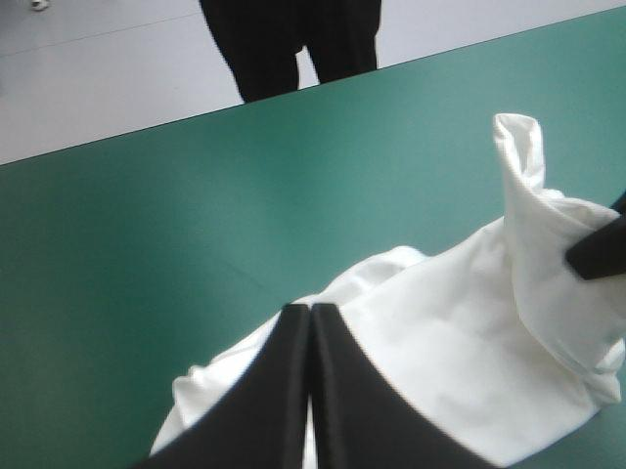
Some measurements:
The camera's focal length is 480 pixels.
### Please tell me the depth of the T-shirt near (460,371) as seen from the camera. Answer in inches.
About 15.9 inches.

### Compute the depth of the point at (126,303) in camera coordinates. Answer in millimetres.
About 453 millimetres.

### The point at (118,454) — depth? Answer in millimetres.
About 375 millimetres.

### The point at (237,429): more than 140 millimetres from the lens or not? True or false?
False.

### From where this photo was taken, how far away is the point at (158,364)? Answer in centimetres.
About 41.7 centimetres.

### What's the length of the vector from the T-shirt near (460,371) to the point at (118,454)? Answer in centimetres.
About 27.8 centimetres.

